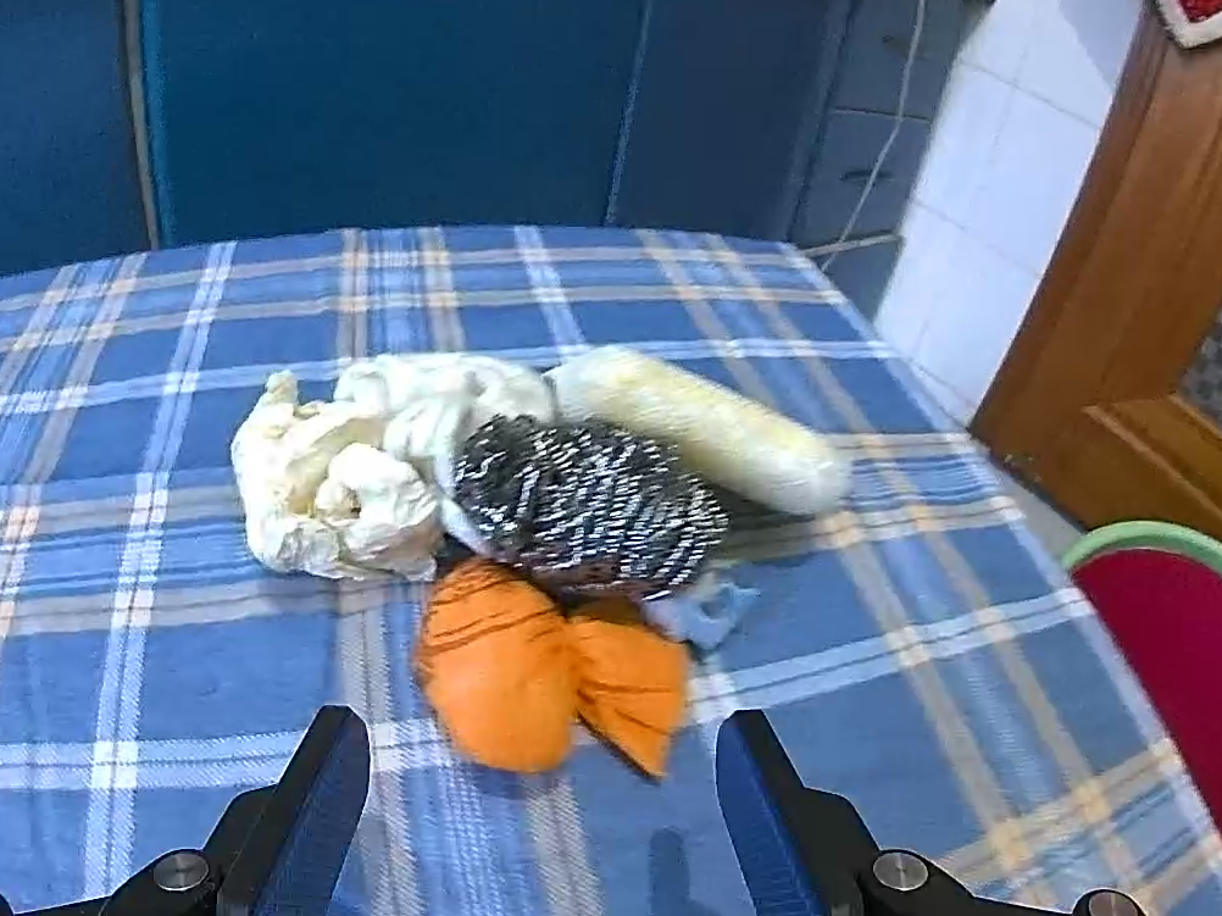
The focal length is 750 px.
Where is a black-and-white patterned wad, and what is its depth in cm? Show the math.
Position in the image: (590, 505)
Opposite edges: (459, 447), (707, 564)
Span in the image = sqrt((707 - 459)^2 + (564 - 447)^2) = 274 px
Physical span ≈ 6.4 cm
Depth = focal length * physical span / span in the image = 750 * 6.4 / 274 = 17.5 cm
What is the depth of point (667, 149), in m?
0.75
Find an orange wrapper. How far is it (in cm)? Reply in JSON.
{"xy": [555, 681], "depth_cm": 16.3}
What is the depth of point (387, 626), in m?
0.19
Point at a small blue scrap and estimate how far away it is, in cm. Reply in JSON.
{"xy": [714, 614], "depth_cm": 19.5}
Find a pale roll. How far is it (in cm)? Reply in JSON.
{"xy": [706, 427], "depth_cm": 18.5}
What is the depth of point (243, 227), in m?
0.52
